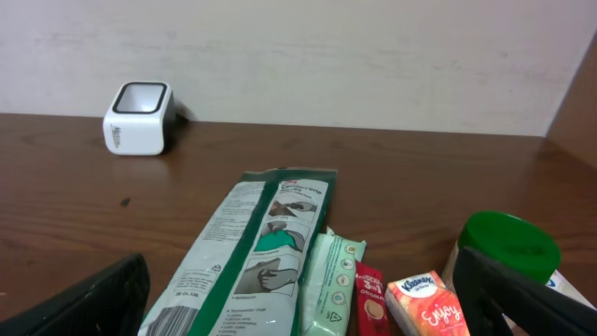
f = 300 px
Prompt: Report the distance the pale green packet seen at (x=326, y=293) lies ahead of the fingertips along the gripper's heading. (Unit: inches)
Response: The pale green packet seen at (x=326, y=293): 4.7 in.

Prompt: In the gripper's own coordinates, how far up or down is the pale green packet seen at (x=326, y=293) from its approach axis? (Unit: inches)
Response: You'd move 5.4 in down.

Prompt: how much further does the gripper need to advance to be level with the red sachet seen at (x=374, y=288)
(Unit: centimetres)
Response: 13.4 cm or so.

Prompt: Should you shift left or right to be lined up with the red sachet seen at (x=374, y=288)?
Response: Right!

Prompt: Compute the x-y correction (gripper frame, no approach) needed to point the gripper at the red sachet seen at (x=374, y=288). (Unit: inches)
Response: The gripper should go 2.8 in right and 5.7 in down.

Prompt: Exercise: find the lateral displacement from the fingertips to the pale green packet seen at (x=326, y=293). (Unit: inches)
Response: Something like 1.0 in right.

